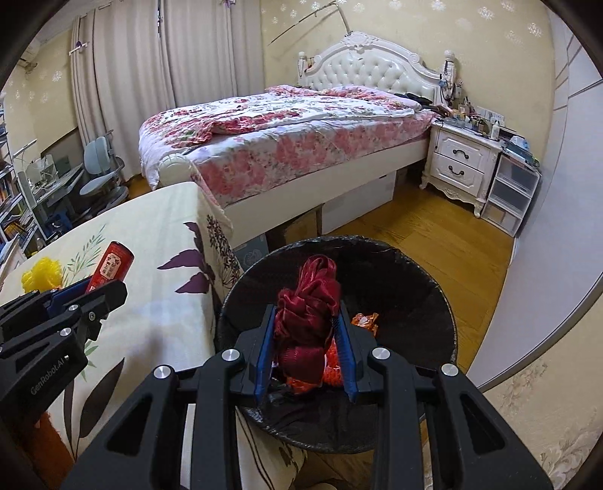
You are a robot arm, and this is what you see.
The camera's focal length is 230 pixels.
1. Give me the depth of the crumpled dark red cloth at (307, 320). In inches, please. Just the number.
4.1
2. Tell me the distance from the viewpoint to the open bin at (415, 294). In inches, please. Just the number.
11.1
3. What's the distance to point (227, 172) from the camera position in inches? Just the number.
24.9
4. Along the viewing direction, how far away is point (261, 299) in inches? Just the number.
11.7
